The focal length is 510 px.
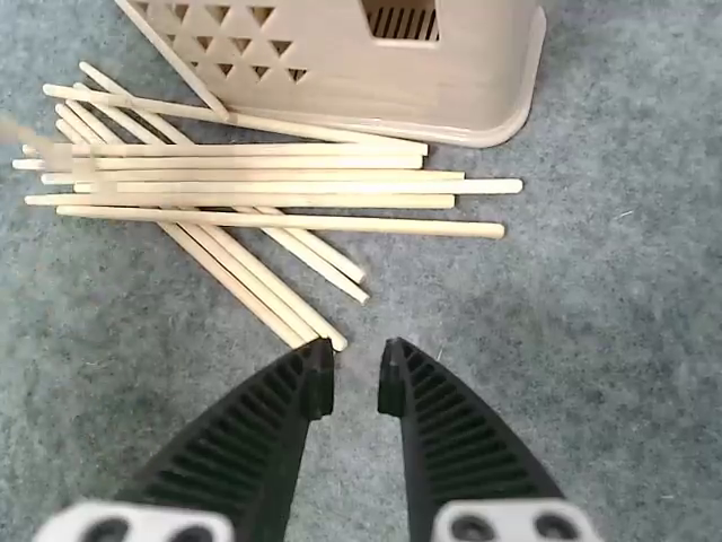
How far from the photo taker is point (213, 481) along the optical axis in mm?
84

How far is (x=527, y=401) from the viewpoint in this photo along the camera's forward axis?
17.8 centimetres

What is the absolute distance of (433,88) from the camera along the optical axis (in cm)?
18.4

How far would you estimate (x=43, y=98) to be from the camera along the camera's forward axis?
11.00 inches

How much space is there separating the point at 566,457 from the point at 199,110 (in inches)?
8.57

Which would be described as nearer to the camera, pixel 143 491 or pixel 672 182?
pixel 143 491

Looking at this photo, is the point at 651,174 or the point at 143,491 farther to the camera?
the point at 651,174

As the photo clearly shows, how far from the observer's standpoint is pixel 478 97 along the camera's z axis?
18.3 centimetres

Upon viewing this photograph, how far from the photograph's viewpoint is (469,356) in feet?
0.61

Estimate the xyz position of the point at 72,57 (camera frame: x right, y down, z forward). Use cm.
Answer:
(-16.7, -12.0, 28.4)

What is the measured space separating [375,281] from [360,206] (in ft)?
0.11

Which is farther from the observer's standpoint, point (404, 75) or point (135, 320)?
point (135, 320)

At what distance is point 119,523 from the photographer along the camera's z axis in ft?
0.23

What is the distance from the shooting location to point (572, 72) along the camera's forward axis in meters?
0.21

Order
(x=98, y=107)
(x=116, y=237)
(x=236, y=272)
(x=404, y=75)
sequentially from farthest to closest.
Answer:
1. (x=98, y=107)
2. (x=116, y=237)
3. (x=236, y=272)
4. (x=404, y=75)

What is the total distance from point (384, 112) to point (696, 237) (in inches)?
4.94

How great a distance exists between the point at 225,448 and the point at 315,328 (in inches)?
4.33

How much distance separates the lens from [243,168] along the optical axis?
225 millimetres

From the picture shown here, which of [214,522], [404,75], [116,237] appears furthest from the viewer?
[116,237]

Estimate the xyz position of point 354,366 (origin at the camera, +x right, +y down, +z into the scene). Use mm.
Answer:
(-7, 37, 196)

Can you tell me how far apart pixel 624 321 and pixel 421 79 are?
11.1 cm

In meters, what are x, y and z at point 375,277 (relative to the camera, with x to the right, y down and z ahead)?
(0.001, 0.002, 0.205)

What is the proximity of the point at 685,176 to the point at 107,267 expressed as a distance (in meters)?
0.24
